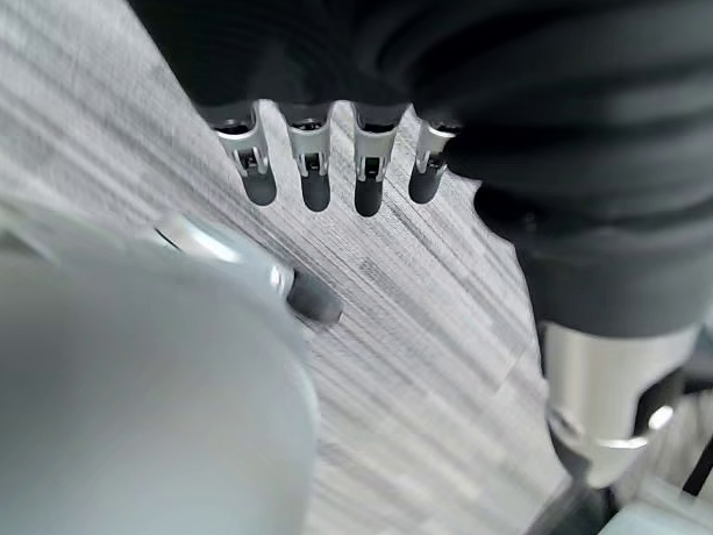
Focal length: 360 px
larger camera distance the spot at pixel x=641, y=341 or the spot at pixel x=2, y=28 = the spot at pixel x=2, y=28
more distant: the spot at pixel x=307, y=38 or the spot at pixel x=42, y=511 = the spot at pixel x=42, y=511
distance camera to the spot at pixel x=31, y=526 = 0.129 meters
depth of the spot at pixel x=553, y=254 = 0.069 meters
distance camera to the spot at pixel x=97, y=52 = 0.544 meters
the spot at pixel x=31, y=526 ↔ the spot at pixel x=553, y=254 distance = 0.196 meters
